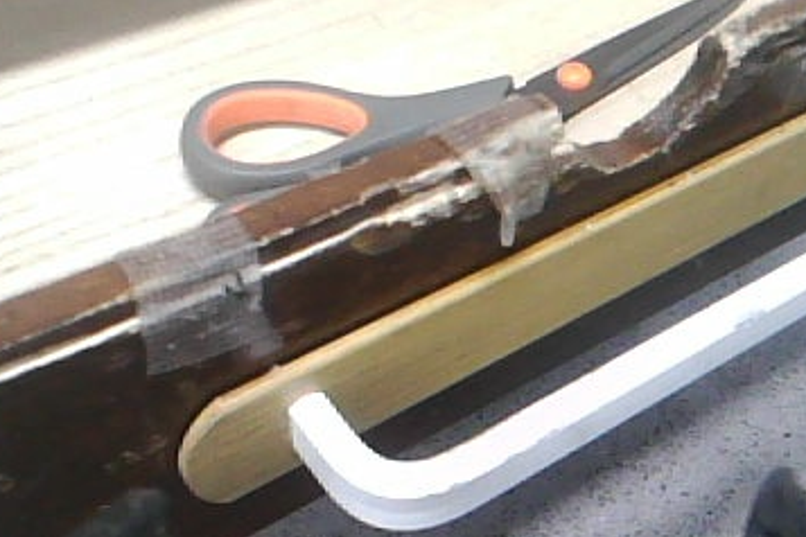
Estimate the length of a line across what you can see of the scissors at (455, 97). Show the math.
Real size ≈ 14.1 cm
Edge pixels: (181, 152), (671, 55)
Size in pixels = sqrt((671 - 181)^2 + (152 - 55)^2) = 500 px
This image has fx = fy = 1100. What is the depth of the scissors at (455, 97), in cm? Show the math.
Depth = focal length * real size / size in pixels = 1100 * 14.1 / 500 = 31.0 cm
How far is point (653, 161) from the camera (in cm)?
21.8
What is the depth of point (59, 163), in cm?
29.0
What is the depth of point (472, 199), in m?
0.191
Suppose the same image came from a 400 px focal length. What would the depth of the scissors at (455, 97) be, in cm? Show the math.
Depth = focal length * real size / size in pixels = 400 * 14.1 / 500 = 11.3 cm
